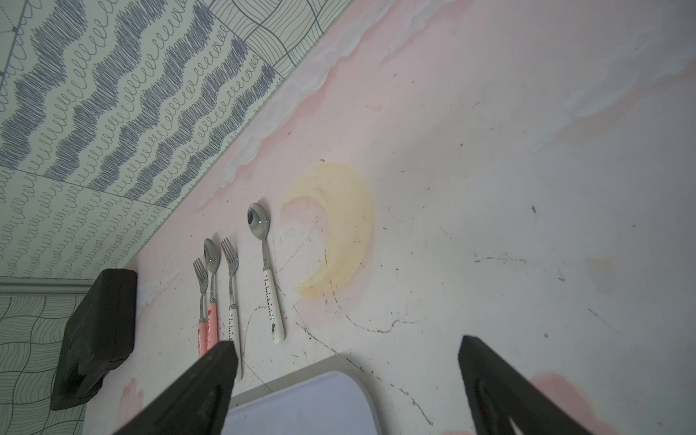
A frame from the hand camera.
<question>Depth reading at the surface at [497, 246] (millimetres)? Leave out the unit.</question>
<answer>180</answer>
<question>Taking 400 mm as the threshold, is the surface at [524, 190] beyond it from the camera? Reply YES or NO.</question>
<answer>NO</answer>
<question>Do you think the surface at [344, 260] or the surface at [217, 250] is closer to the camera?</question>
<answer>surface at [344, 260]</answer>
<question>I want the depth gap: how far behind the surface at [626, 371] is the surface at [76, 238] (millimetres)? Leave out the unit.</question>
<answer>426</answer>
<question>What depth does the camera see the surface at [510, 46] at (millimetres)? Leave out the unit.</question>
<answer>212</answer>
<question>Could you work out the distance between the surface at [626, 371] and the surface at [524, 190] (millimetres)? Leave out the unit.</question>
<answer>109</answer>
